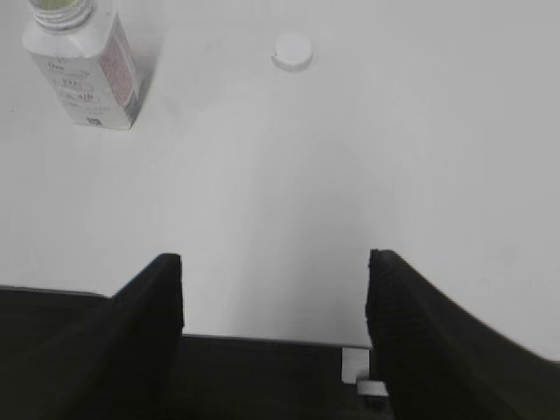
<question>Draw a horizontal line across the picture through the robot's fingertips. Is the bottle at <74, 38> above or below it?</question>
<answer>above</answer>
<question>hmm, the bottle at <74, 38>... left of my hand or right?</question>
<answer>left</answer>
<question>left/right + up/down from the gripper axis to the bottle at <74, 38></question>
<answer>left: 5.2 inches, then up: 1.9 inches</answer>
